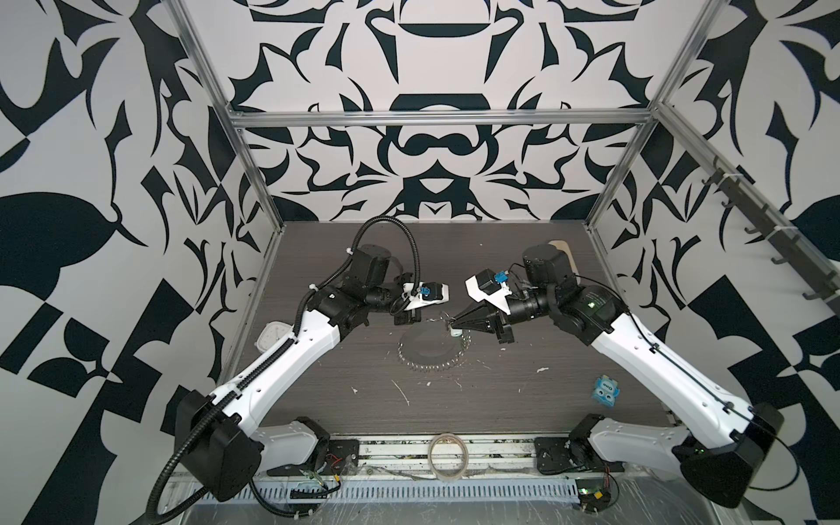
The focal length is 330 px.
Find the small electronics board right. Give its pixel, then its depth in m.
(589, 491), 0.731 m
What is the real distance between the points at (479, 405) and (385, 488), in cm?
28.1
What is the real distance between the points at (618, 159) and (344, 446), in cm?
114.8
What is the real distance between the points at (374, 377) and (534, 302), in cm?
50.7
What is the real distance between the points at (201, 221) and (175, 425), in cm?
59.2
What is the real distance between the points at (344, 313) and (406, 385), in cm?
42.2
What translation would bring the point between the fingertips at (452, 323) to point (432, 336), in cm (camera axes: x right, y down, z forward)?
-3.5, 2.8, 2.4
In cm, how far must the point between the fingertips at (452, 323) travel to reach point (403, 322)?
9.9
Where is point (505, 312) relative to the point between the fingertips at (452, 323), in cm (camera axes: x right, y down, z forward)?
8.5, -3.1, -5.4
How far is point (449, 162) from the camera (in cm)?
108.1
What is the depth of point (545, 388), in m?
0.861
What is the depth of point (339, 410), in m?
0.842
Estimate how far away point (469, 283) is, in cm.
53.9
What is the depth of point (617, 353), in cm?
47.5
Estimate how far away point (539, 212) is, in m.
1.248
